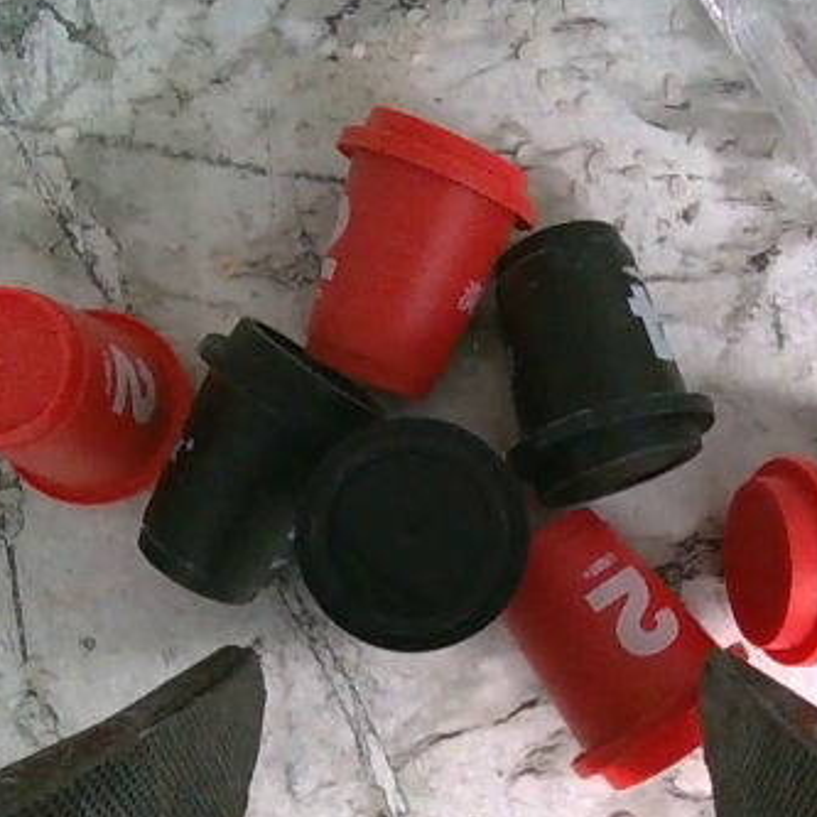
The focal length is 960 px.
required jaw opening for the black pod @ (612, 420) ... 2.8 cm
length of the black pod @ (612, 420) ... 4.6 cm
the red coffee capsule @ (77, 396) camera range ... 14.6 cm
